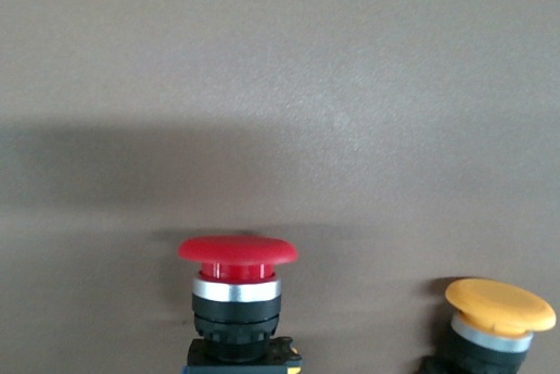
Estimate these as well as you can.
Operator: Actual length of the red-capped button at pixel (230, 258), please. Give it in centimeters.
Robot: 3.7
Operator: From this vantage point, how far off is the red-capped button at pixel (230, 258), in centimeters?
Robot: 13.3
